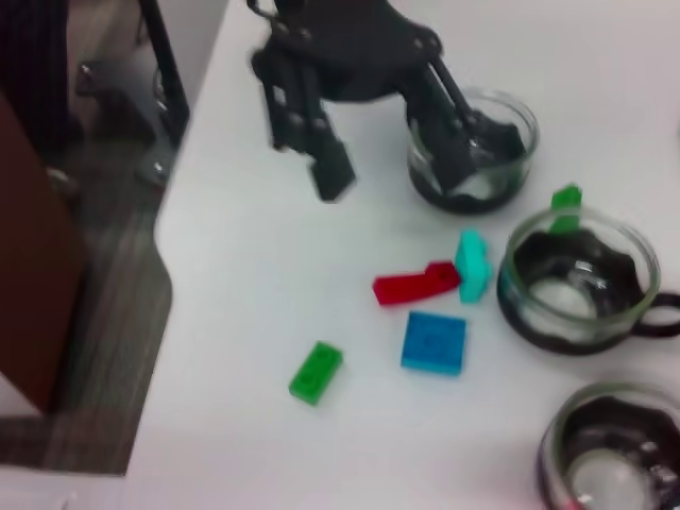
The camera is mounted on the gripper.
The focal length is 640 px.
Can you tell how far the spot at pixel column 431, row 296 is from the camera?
37.9 cm
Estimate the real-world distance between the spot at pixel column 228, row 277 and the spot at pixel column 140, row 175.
108.3 cm
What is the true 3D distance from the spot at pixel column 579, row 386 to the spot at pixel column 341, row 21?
22.7 cm
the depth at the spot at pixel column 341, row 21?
32.6 cm
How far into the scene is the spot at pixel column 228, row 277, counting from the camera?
39.4 cm
